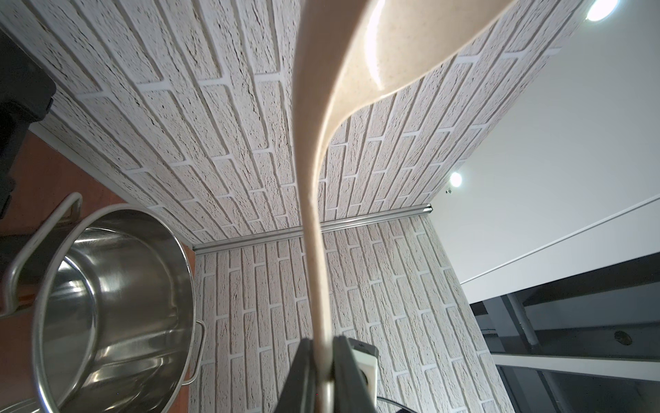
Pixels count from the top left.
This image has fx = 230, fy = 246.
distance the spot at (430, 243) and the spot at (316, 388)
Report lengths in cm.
About 93.9 cm, straight-line.
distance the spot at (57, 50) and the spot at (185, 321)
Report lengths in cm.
About 41.1 cm, straight-line.
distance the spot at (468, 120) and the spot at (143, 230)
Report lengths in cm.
About 74.6 cm, straight-line.
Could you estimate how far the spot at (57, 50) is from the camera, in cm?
Around 31.3 cm.
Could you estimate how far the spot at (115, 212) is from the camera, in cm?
28.7 cm or so.
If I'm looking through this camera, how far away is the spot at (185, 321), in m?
I'd say 0.402 m.
